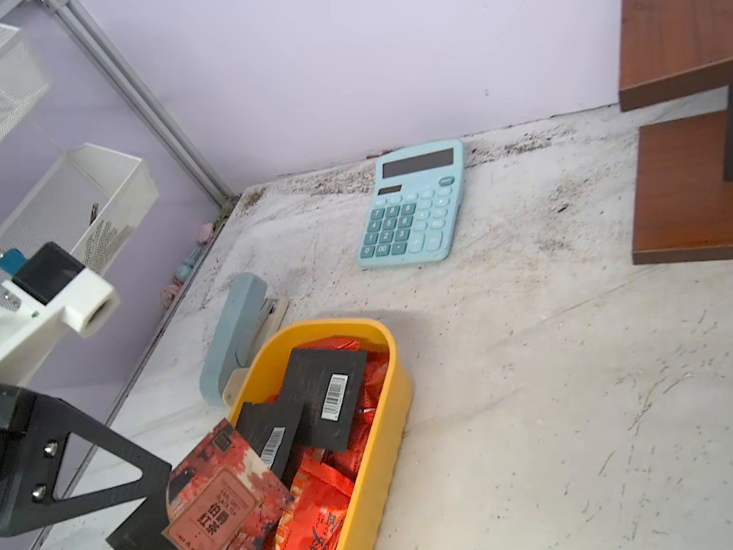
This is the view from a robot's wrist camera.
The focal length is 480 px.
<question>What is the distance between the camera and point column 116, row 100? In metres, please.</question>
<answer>0.781 metres</answer>
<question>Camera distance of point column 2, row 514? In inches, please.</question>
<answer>8.8 inches</answer>
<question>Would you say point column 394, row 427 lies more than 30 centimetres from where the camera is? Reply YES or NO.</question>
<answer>YES</answer>
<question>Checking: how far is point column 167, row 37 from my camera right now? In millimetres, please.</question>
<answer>708 millimetres</answer>
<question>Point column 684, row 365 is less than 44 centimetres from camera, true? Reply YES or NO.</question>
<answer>YES</answer>
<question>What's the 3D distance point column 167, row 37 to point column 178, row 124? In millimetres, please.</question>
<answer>153 millimetres</answer>
